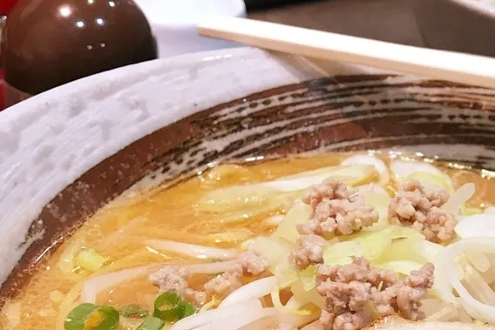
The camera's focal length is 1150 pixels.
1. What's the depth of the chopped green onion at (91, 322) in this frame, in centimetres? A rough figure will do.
26 cm.
